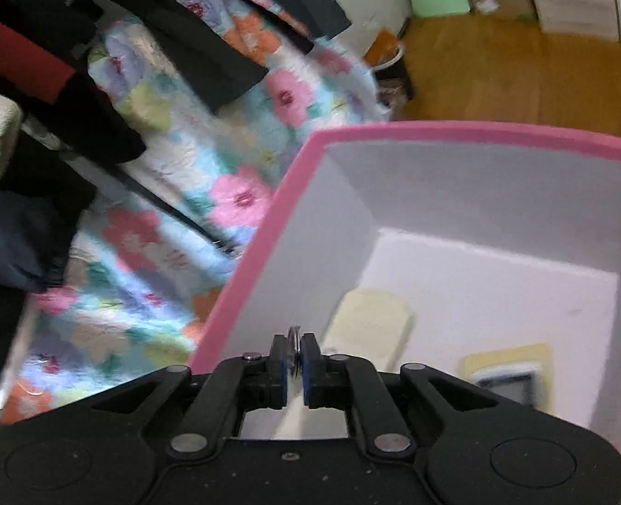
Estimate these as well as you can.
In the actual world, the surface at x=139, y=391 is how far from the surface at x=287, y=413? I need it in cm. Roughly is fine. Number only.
16
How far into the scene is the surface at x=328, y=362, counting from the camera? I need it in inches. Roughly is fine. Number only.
4
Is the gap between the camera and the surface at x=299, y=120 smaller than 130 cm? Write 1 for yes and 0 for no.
1
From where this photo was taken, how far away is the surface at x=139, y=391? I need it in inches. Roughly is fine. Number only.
3
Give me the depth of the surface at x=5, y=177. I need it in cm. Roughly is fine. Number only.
29
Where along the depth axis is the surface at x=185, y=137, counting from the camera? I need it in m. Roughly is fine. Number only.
0.62
